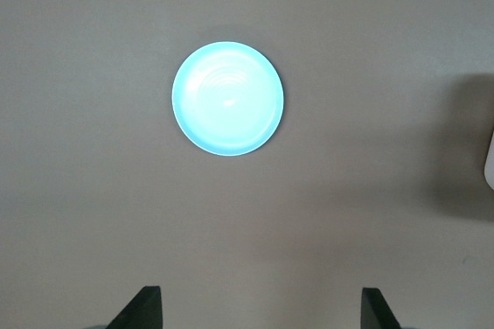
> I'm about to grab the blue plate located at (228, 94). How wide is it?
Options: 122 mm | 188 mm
188 mm
